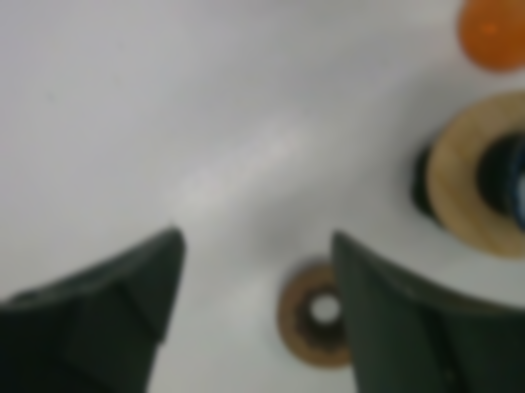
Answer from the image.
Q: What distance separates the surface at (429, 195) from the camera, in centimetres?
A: 23.6
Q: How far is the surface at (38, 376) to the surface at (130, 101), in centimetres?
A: 31.6
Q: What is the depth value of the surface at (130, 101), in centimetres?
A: 32.9
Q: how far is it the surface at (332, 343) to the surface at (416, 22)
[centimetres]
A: 32.6
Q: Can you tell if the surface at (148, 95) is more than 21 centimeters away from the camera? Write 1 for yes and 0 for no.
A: 1
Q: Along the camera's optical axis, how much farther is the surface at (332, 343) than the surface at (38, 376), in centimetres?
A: 24.7
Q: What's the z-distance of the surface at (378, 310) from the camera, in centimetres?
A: 8.4
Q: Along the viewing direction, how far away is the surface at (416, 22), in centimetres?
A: 31.4
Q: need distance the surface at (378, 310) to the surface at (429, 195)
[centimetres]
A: 18.1
